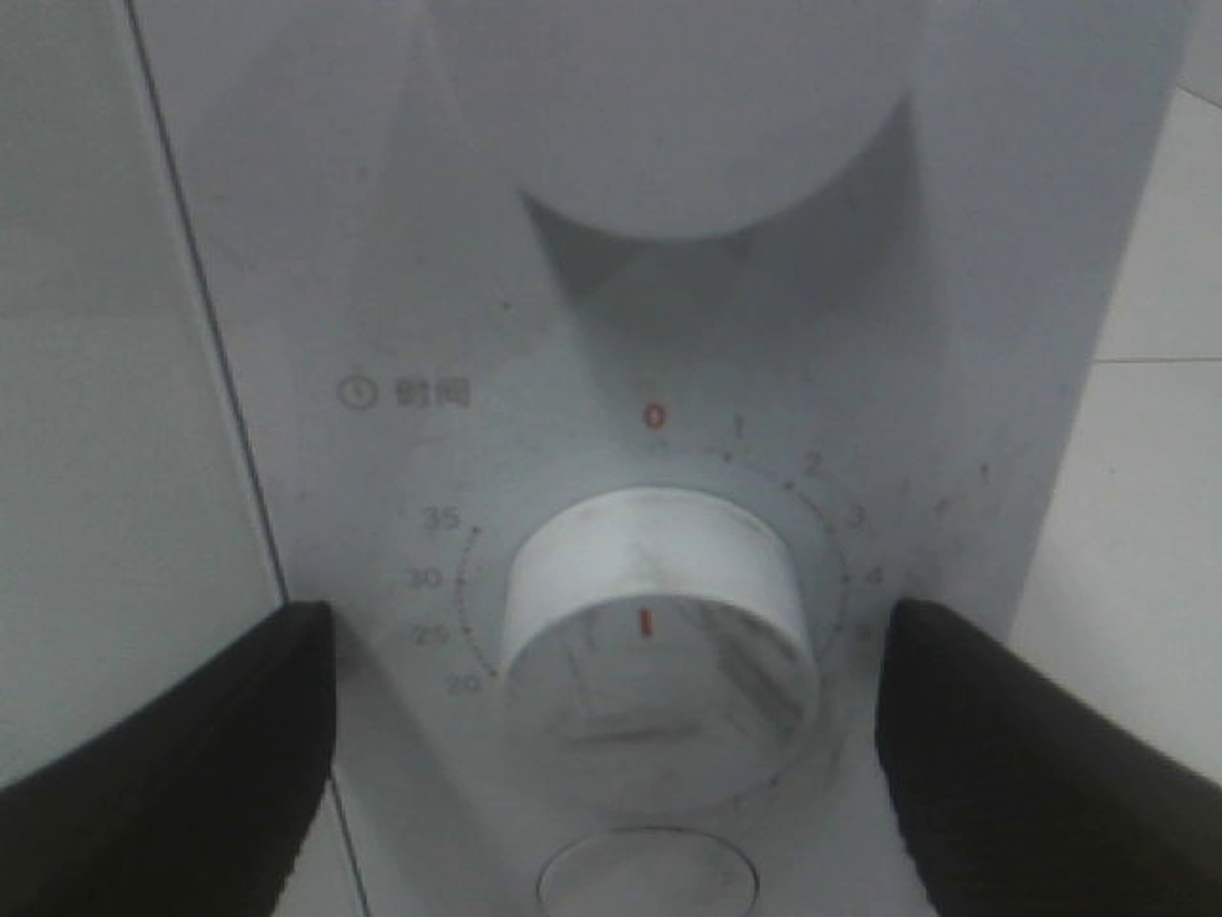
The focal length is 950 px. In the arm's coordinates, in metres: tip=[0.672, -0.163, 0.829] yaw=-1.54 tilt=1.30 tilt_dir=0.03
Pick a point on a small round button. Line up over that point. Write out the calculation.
Small round button: pixel (642, 883)
Spot straight below the gripper: (612, 669)
Offset right in the image ≈ 0.005 m
Offset up in the image ≈ 0.001 m
Image right, in the arm's axes = (cos(yaw), sin(yaw)) = (cos(-1.54), sin(-1.54)) = (0.031, -1.000)
Image up, in the arm's axes = (-sin(yaw), cos(yaw)) = (1.000, 0.031)
Move = offset right × image right + offset up × image up = 0.005 × (0.031, -1.000) + 0.001 × (1.000, 0.031) = (0.001, -0.005) m
Target = tip + move = (0.672, -0.163) + (0.001, -0.005) = (0.673, -0.168) m
Length of the move = √(0.001² + (-0.005)²) = 0.005 m
Already lined up (within 0.02 m)? 0.005 < 0.02, so yes
